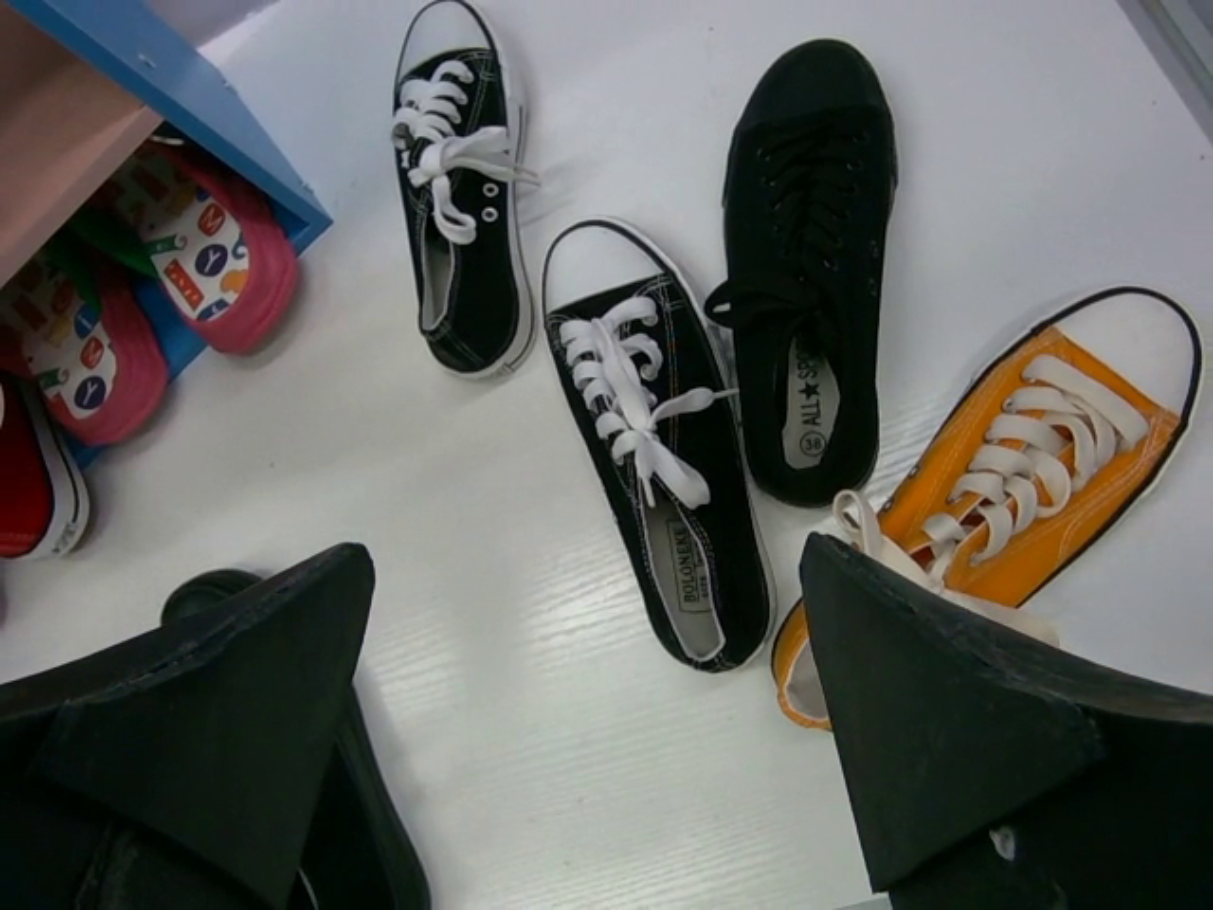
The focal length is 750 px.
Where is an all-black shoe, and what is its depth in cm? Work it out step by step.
Location: (810, 181)
Endpoints: (729, 266), (880, 277)
Size in pixels = √((880 - 729)² + (277 - 266)²) = 151 px
Actual size ≈ 7.7 cm
Distance from the camera = focal length · actual size / size in pixels = 750 · 7.7 / 151 = 38.2 cm
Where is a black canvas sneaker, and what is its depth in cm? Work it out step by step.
Location: (671, 450)
Endpoints: (583, 222), (748, 658)
Size in pixels = √((748 - 583)² + (658 - 222)²) = 466 px
Actual size ≈ 24.5 cm
Distance from the camera = focal length · actual size / size in pixels = 750 · 24.5 / 466 = 39.4 cm
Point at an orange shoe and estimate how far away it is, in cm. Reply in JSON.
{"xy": [1068, 427], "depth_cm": 30.7}
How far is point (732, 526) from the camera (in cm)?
35.2
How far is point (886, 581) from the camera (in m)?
0.12
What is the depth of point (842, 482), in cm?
34.4
